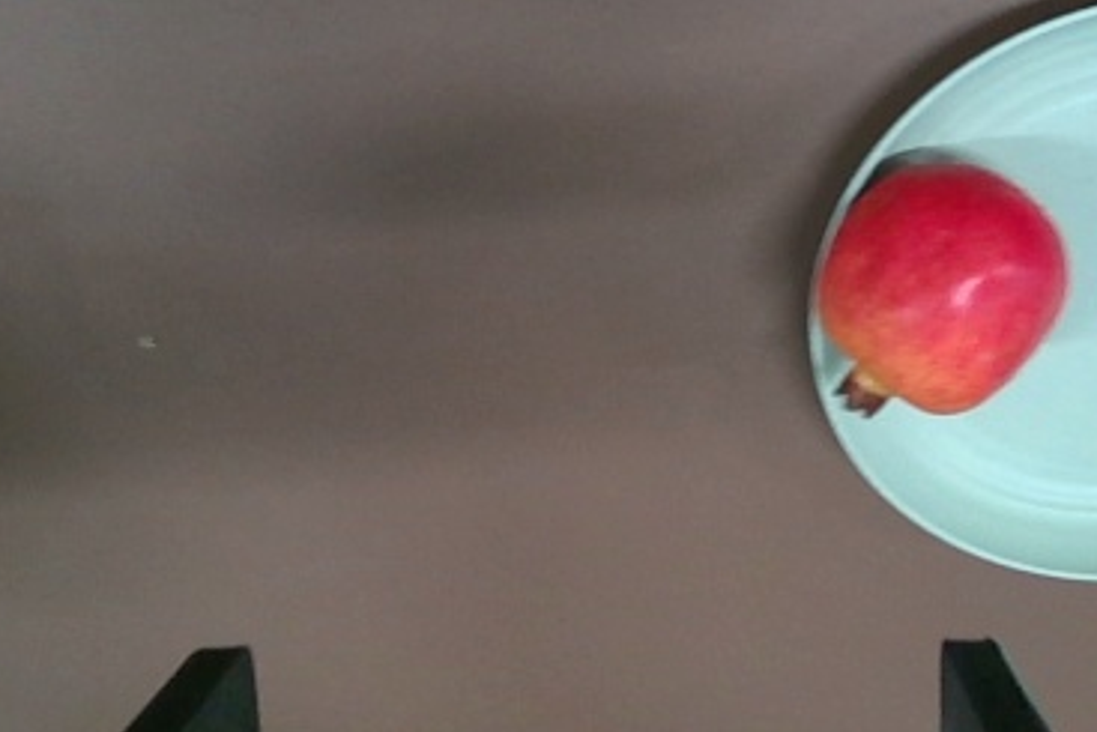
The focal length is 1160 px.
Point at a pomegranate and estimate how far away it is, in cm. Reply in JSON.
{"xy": [946, 288], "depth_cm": 33.9}
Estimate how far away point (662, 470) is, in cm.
46.4
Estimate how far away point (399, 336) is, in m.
0.45
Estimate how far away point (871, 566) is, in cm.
47.6
